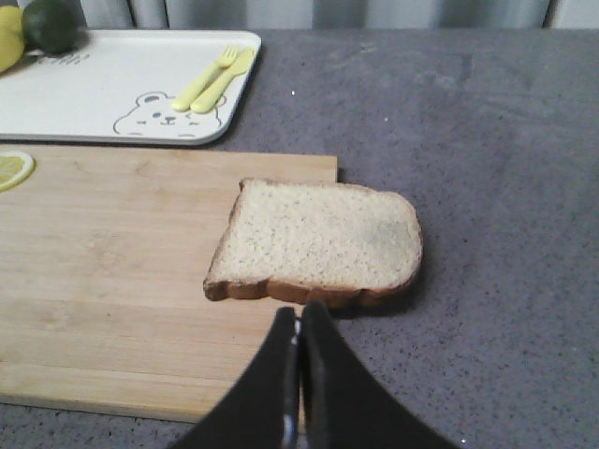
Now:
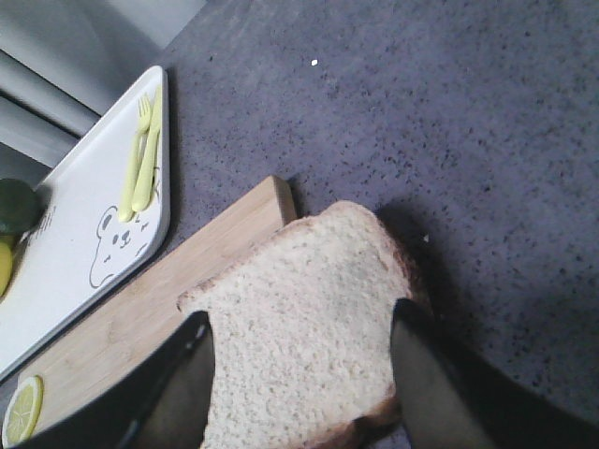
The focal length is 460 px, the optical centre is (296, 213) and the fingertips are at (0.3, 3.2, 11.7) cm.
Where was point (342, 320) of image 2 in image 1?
[372, 245]
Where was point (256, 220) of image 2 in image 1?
[314, 173]
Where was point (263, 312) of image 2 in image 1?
[316, 217]
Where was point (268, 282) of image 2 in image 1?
[325, 205]
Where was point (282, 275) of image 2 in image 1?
[338, 206]
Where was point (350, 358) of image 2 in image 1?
[370, 263]
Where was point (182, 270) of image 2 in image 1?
[234, 167]
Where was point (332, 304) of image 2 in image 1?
[368, 235]
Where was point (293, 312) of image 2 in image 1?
[339, 227]
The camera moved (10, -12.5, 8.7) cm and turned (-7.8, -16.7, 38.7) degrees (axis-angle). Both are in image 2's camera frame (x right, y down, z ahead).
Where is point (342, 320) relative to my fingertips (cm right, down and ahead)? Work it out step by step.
Same point in image 1: (372, 245)
Lens distortion: small
With the camera's turn undone = (372, 245) rotated by (7.8, 16.7, -38.7) degrees = (494, 79)
Parallax in y = 79 - 320 = -241 px
Pixels from centre = 79 - 213 = -134 px
Depth = (focal length * move down - pixels from centre * move ahead) / parallax = (460 * (-12.5) - (-134) * 8.7) / (-241) = (-5750 - (-1165.8)) / (-241) = -4584.2 / (-241) = 19.0 cm
Right of the camera = (x - centre x) * depth / focal length = (342 - 296) * 19.0 / 460 = 1.9 cm
Down from the camera = (y - centre y) * depth / focal length = (320 - 213) * 19.0 / 460 = 4.4 cm
Offset = (right, down, depth) - fingertips = (1.9, 4.4, 19.0) - (0.3, 3.2, 11.7) = (1.6, 1.2, 7.3) cm
Between the fingers? no
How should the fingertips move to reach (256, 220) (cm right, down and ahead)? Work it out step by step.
Same point in image 1: (314, 173)
Lens distortion: small
With the camera's turn undone = (314, 173) rotated by (7.8, 16.7, -38.7) degrees = (392, 61)
Parallax in y = 61 - 220 = -159 px
Pixels from centre = 61 - 213 = -152 px
Depth = (focal length * move down - pixels from centre * move ahead) / parallax = (460 * (-12.5) - (-152) * 8.7) / (-159) = (-5750 - (-1322.4)) / (-159) = -4427.6 / (-159) = 27.8 cm
Right of the camera = (x - centre x) * depth / focal length = (256 - 296) * 27.8 / 460 = -2.4 cm
Down from the camera = (y - centre y) * depth / focal length = (220 - 213) * 27.8 / 460 = 0.4 cm
Offset = (right, down, depth) - fingertips = (-2.4, 0.4, 27.8) - (0.3, 3.2, 11.7) = (-2.7, -2.8, 16.1) cm
Between the fingers? no
